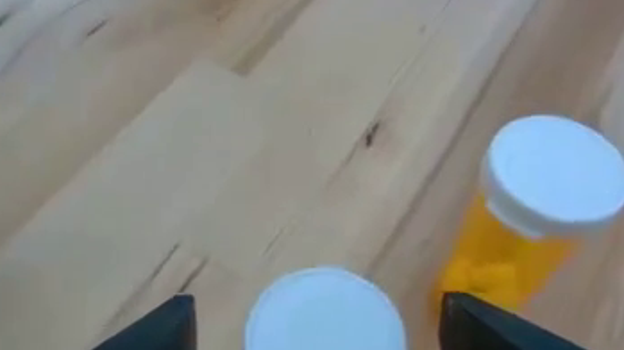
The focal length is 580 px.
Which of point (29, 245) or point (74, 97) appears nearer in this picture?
point (29, 245)

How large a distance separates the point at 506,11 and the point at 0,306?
0.215 metres

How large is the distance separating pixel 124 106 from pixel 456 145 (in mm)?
116

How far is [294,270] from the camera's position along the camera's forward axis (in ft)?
0.547

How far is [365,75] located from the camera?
8.61 inches

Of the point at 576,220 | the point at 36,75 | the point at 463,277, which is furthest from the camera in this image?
the point at 36,75

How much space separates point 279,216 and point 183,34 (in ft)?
0.310

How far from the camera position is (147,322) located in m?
0.088

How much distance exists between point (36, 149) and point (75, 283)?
5.6 cm

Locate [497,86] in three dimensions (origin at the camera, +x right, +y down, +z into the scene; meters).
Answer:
(0.066, -0.031, 0.218)

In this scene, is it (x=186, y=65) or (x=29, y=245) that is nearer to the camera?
(x=29, y=245)

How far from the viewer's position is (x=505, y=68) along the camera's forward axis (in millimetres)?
224

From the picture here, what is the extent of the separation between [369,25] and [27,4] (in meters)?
0.141

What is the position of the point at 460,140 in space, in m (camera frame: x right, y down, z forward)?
(0.049, -0.011, 0.201)

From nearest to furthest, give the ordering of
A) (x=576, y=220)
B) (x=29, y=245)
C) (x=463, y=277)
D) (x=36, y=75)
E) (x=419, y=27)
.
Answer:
1. (x=576, y=220)
2. (x=463, y=277)
3. (x=29, y=245)
4. (x=36, y=75)
5. (x=419, y=27)

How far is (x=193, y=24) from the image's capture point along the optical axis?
0.766ft

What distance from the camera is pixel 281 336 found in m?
0.090

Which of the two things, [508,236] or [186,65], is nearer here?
[508,236]

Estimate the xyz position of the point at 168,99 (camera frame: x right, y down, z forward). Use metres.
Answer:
(-0.052, -0.027, 0.207)

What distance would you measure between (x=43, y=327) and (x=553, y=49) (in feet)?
0.670

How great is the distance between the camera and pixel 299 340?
8.9 centimetres

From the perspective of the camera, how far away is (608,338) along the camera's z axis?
15.9 cm

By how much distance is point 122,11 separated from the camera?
237 millimetres
